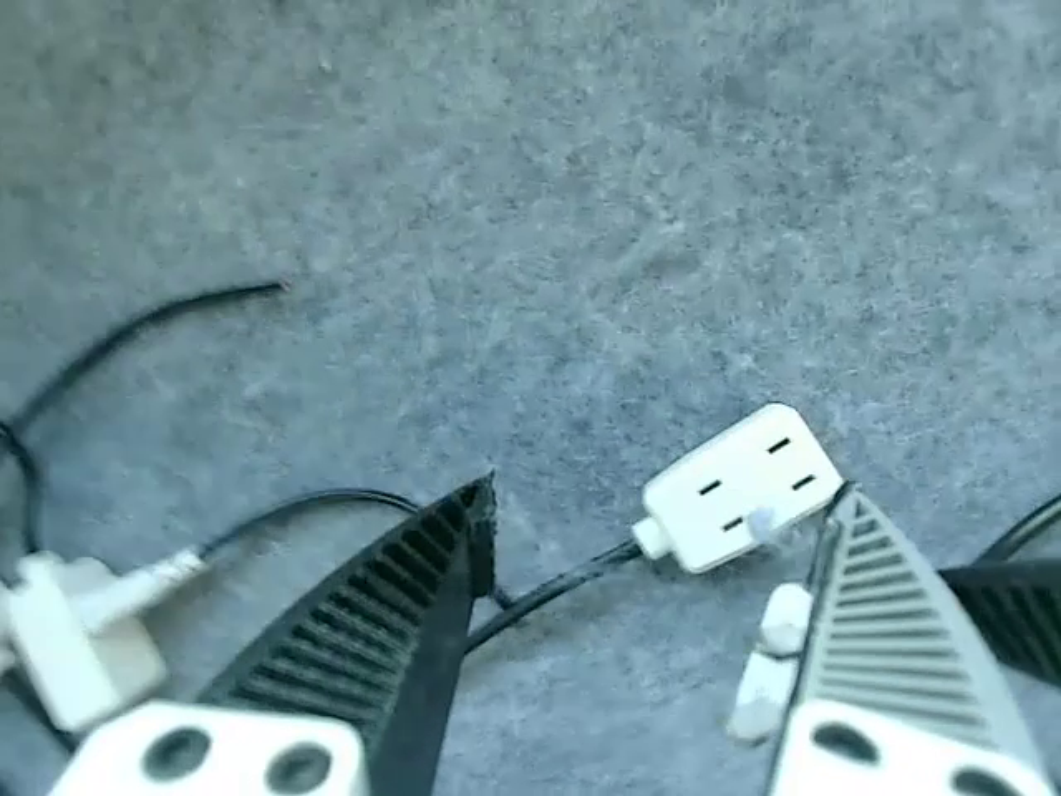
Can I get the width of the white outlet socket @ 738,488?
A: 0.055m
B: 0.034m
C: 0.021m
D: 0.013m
B: 0.034m

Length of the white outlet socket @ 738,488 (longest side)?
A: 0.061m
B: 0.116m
A: 0.061m

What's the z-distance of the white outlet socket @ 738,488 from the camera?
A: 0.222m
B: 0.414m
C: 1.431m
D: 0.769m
A: 0.222m

